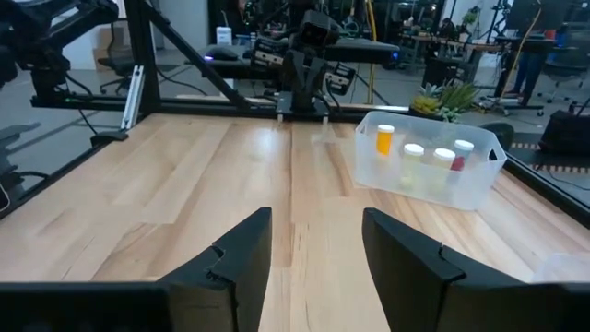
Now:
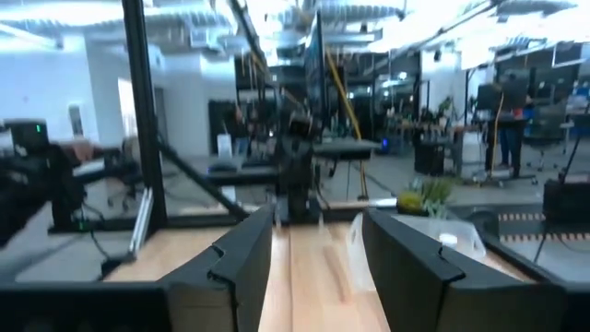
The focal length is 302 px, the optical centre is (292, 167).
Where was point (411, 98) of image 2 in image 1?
[434, 7]
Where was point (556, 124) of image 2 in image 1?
[583, 53]
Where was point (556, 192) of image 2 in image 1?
[563, 123]
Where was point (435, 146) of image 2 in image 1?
[449, 64]
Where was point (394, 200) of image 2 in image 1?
[405, 107]
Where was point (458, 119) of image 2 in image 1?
[480, 37]
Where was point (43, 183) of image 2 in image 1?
[16, 44]
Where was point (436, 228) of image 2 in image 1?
[450, 133]
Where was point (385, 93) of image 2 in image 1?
[405, 1]
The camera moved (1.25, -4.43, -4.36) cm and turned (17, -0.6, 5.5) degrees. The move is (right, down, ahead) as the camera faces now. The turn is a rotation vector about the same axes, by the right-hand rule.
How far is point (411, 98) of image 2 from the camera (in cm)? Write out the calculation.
Match in image 1: (434, 7)
Lens distortion: small
With the camera's turn undone = (434, 7) rotated by (-17, 0.6, -5.5) degrees = (412, 97)
Parallax in x = 412 - 411 = 1 px, too small to triangulate
Estimated depth ≈ 529.1 cm
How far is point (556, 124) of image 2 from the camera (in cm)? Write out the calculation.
Match in image 1: (583, 53)
Lens distortion: small
With the camera's turn undone = (583, 53) rotated by (-17, 0.6, -5.5) degrees = (560, 122)
Parallax in x = 560 - 556 = 4 px, too small to triangulate
Estimated depth ≈ 432.0 cm
